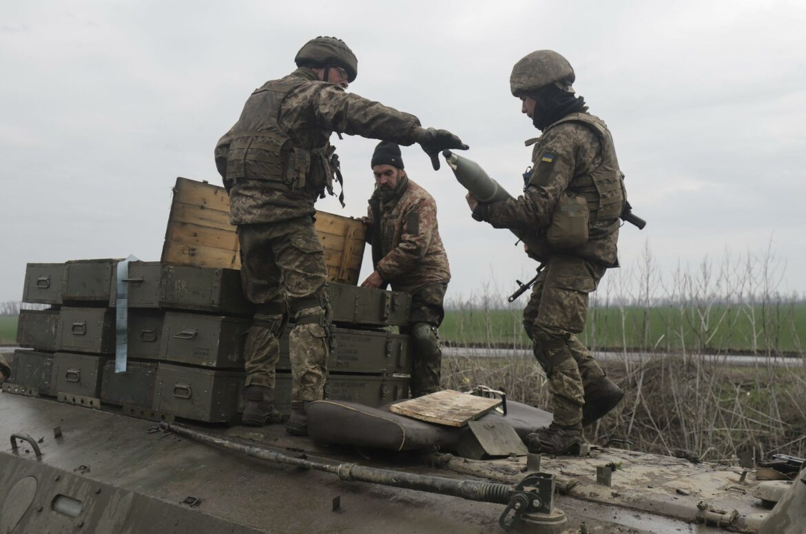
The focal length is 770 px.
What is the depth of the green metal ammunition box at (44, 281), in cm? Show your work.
Edge pixels: (23, 283), (64, 283)
True size ≈ 26.9 cm
Size in pixels = 64 − 23 = 41 px
Depth = focal length × true size / size in pixels = 770 × 26.9 / 41 = 505.2 cm
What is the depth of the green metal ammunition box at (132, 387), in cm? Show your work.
Edge pixels: (101, 385), (154, 385)
True size ≈ 30.2 cm
Size in pixels = 154 − 101 = 53 px
Depth = focal length × true size / size in pixels = 770 × 30.2 / 53 = 438.8 cm
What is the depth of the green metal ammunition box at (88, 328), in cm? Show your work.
Edge pixels: (56, 331), (114, 331)
True size ≈ 35.0 cm
Size in pixels = 114 − 56 = 58 px
Depth = focal length × true size / size in pixels = 770 × 35.0 / 58 = 464.7 cm
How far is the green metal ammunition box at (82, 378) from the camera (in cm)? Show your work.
Edge pixels: (51, 375), (102, 375)
True size ≈ 30.6 cm
Size in pixels = 102 − 51 = 51 px
Depth = focal length × true size / size in pixels = 770 × 30.6 / 51 = 462.0 cm
